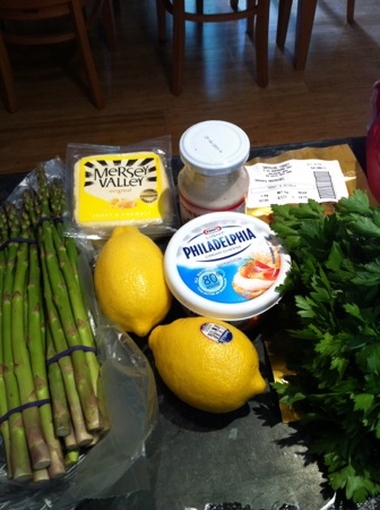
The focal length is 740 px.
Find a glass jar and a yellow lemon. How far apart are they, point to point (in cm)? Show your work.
Glass jar: at (213, 169), depth ≈ 63.5 cm
Yellow lemon: at (207, 363), depth ≈ 58.0 cm
Gap in the image plane ≈ 15.8 cm
Depth gap = 63.5 - 58.0 = 5.5 cm
Distance = √(gap in the image plane² + depth gap²) = √(15.8² + 5.5²) = 16.7 cm
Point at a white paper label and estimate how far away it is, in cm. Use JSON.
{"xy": [295, 183], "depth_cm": 76.0}
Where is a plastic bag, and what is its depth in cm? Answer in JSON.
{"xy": [121, 188], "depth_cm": 73.0}
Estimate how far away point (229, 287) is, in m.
0.633
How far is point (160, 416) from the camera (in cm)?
62.2
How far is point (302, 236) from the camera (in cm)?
62.2
